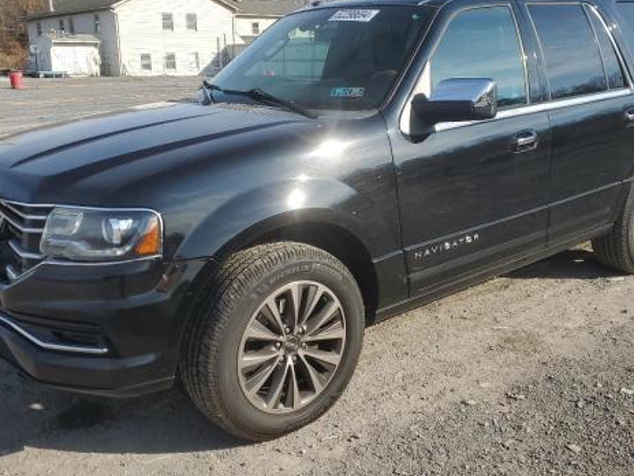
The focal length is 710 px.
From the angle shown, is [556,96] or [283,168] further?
[556,96]

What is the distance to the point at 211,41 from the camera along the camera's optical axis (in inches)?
2375

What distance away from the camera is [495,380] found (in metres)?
3.65

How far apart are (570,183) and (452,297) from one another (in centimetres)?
110

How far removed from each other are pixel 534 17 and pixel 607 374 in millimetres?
2092

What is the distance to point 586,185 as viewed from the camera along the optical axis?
442 cm

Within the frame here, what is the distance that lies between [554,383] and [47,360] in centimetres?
241

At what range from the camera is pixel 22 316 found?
287cm

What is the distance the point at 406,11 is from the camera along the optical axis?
12.6 feet

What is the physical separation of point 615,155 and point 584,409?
6.44 feet

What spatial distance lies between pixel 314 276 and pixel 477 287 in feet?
7.26

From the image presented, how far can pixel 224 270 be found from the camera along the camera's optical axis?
2.90 meters

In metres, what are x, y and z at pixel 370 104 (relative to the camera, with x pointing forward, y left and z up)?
(3.46, -0.27, 0.66)

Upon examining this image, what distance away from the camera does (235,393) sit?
116 inches

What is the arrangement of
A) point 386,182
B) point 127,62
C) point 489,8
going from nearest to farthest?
point 386,182 → point 489,8 → point 127,62

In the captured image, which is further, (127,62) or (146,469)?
(127,62)

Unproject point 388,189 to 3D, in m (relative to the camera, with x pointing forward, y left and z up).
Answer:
(3.35, -0.34, 0.23)

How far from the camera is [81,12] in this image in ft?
194

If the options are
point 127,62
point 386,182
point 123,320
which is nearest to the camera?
point 123,320

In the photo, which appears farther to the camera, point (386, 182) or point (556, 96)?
point (556, 96)

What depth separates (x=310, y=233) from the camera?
323 centimetres

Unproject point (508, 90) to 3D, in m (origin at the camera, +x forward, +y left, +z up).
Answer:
(3.92, -1.08, 0.82)

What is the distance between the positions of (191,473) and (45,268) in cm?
102
